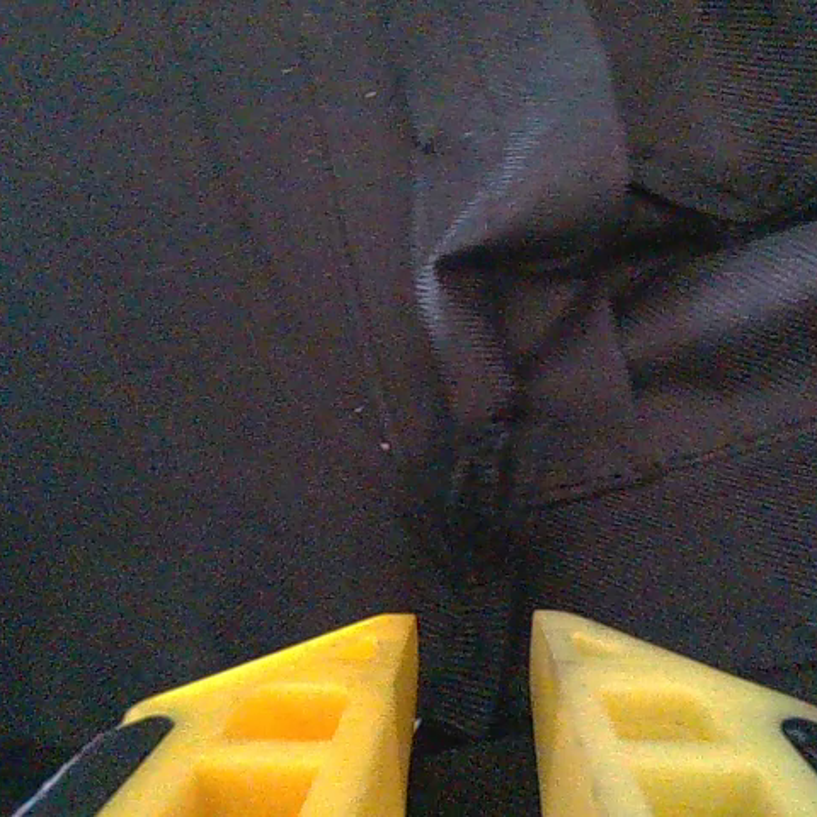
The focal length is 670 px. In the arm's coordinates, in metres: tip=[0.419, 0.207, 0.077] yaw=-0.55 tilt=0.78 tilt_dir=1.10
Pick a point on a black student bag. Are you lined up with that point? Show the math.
Black student bag: pixel (184, 256)
Spot straight below the gripper: (486, 643)
Error right in the image ≈ -0.065 m
Error up in the image ≈ 0.077 m
Image right, in the arm's axes = (cos(yaw), sin(yaw)) = (cos(-0.55), sin(-0.55)) = (0.853, -0.523)
Image up, in the arm's axes = (-sin(yaw), cos(yaw)) = (0.523, 0.853)
Move = error right · image right + error up · image up = -0.065 · (0.853, -0.523) + 0.077 · (0.523, 0.853) = (-0.015, 0.100) m
Target = tip + move = (0.419, 0.207) + (-0.015, 0.100) = (0.404, 0.307) m
Length of the move = √((-0.015)² + 0.100²) = 0.101 m
Lined up (within 0.02 m)? 0.101 ≥ 0.02, so no
